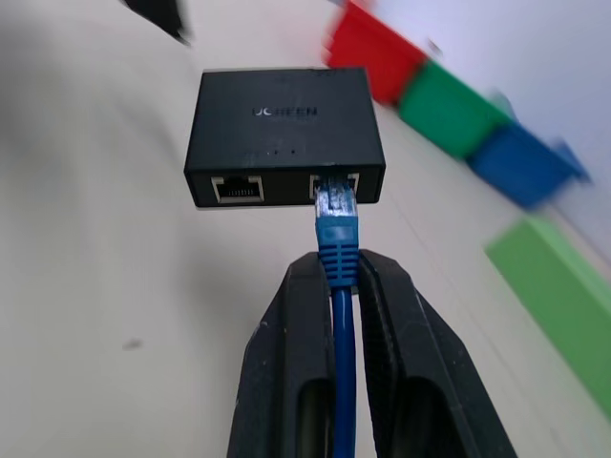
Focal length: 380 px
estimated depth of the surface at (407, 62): 479 mm.
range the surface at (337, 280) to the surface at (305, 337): 31 mm.
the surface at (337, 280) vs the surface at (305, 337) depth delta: 30 mm.
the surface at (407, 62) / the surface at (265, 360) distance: 498 mm.
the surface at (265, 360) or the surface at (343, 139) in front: The surface at (265, 360).
